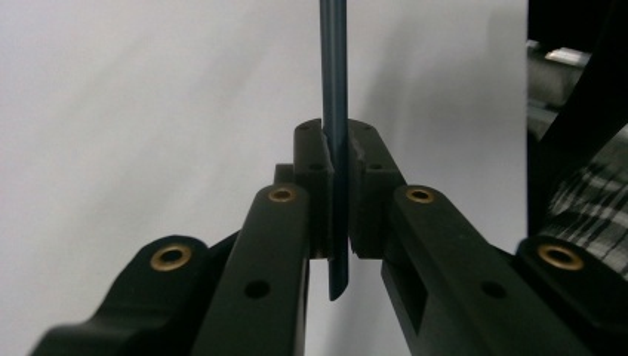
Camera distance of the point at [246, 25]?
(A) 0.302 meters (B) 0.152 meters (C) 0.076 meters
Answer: A
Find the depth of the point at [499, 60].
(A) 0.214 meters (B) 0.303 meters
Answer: B
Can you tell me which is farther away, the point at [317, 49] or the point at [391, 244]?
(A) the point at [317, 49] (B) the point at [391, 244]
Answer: A
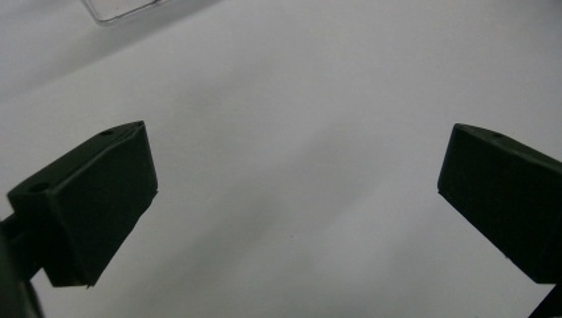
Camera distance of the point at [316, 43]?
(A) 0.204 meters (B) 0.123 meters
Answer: A
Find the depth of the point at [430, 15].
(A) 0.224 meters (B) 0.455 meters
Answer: A
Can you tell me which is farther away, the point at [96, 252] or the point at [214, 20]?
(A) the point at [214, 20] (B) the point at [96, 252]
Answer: A
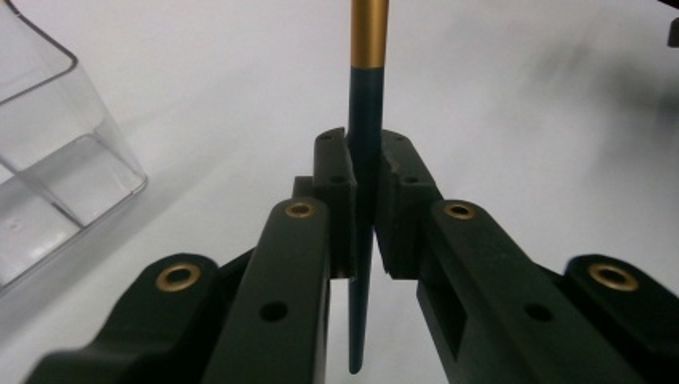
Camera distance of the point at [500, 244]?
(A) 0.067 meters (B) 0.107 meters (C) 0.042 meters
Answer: A
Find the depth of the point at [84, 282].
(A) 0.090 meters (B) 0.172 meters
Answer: B
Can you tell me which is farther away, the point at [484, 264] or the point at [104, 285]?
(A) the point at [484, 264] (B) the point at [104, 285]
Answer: B
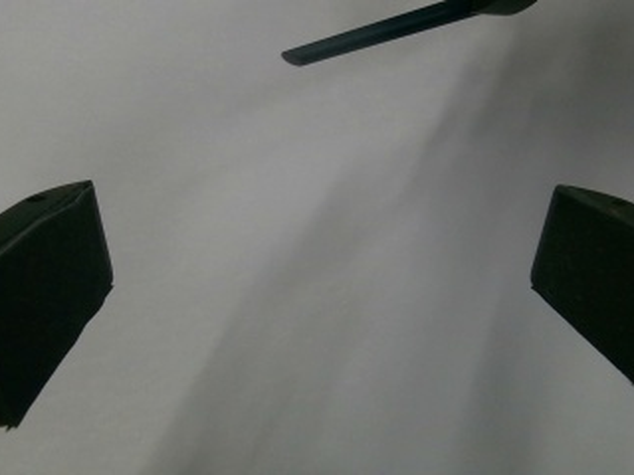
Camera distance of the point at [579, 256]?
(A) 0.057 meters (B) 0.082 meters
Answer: B
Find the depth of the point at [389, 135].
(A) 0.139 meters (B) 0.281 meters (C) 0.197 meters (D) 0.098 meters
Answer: C
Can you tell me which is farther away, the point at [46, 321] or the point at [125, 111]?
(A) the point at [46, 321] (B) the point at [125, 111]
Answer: B
